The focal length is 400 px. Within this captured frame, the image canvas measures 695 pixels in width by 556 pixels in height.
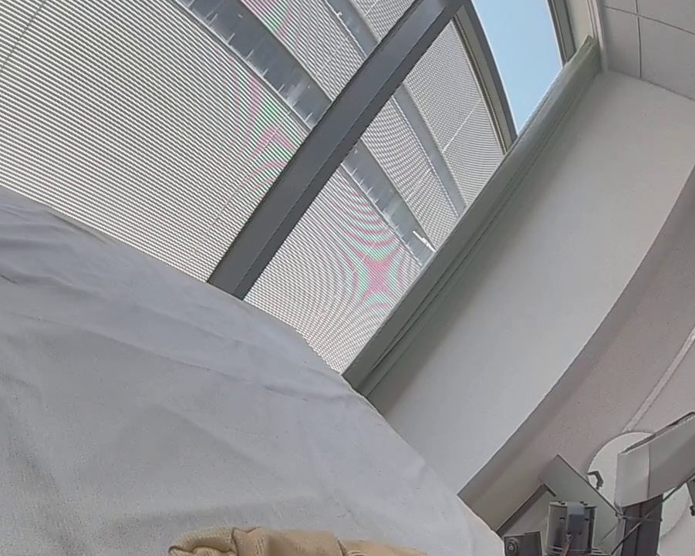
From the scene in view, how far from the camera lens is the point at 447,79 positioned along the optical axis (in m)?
1.91

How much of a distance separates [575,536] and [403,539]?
10.04 inches

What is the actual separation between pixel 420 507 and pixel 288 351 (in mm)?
641

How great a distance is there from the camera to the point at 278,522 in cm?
34.9

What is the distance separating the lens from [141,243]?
4.160 feet

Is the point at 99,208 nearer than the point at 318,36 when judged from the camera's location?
Yes

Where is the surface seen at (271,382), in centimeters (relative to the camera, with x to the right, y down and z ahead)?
(-15.1, 21.1, 78.9)

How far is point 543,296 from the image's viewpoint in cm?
212.0

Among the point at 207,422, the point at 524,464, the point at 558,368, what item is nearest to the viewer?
the point at 207,422

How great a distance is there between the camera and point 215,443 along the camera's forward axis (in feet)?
1.34

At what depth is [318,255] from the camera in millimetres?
1759

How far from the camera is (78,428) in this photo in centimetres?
26.5

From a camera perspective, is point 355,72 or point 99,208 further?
point 355,72

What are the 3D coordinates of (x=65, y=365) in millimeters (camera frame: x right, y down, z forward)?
(-281, 76, 330)

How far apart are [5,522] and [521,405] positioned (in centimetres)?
215.7

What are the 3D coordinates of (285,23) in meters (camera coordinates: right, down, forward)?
(-0.164, -0.889, 1.329)

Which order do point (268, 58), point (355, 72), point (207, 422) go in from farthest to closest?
point (355, 72) → point (268, 58) → point (207, 422)

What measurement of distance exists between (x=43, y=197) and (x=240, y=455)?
1.02 metres

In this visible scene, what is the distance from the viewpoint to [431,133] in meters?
1.96

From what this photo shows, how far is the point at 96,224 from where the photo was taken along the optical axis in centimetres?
111.9

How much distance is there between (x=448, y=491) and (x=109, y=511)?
3.490 ft

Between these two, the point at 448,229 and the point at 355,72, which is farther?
the point at 448,229

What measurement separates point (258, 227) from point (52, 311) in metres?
1.16
